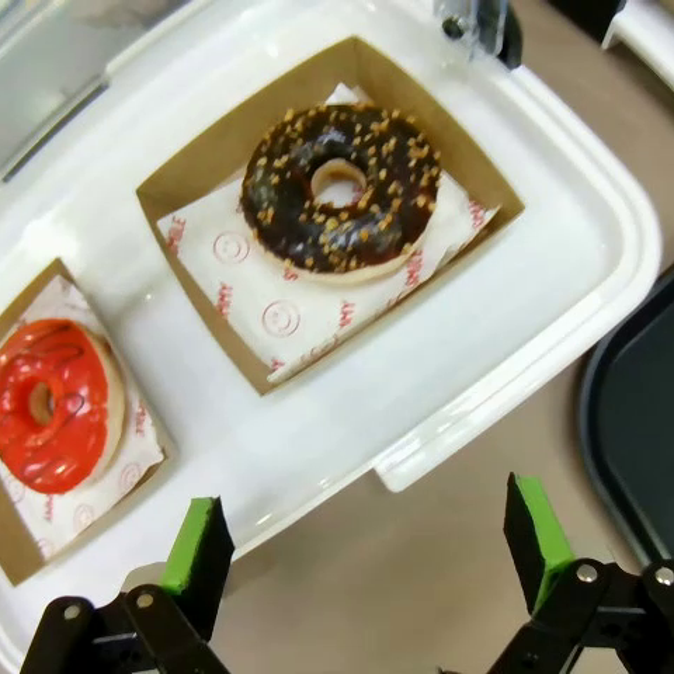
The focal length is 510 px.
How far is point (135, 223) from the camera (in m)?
0.277
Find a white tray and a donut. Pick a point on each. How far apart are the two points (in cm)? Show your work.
White tray: at (412, 389), depth ~ 23.6 cm
Donut: at (371, 146), depth ~ 21.9 cm
Offset in the image plane ~ 11.3 cm
Depth offset = 23.6 - 21.9 = 1.7 cm
Total distance = sqrt(offset in the image plane**2 + depth offset**2) = sqrt(11.3**2 + 1.7**2) = 11.4 cm
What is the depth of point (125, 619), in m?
0.091
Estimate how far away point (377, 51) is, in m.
0.228
